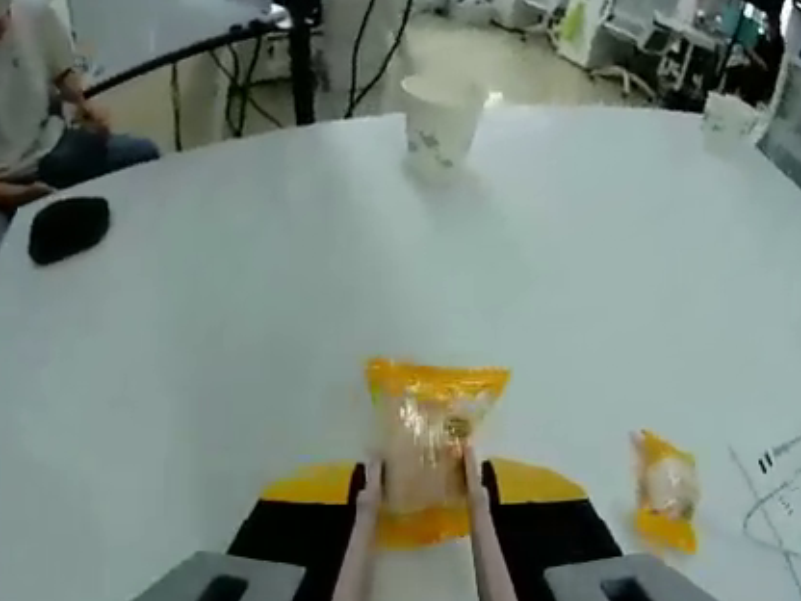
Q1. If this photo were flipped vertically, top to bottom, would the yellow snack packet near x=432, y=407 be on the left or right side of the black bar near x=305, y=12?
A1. Right

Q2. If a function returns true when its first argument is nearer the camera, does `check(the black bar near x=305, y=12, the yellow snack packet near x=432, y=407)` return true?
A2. No

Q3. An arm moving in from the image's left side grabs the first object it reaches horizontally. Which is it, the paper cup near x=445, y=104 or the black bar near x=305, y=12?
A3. The black bar

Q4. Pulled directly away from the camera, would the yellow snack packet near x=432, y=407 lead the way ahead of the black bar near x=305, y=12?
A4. No

